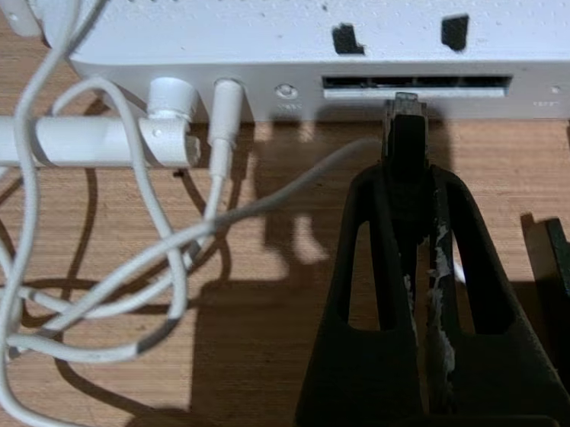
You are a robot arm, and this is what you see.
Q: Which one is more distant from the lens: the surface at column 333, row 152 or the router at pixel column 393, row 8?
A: The surface at column 333, row 152
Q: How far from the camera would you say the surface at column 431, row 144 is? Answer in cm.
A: 16.1 centimetres
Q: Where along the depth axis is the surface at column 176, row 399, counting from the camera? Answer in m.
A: 0.148 metres
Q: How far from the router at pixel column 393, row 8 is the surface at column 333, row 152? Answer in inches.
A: 2.0 inches
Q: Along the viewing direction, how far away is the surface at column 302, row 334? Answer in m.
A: 0.147 metres
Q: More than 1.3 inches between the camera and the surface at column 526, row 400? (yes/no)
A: Yes
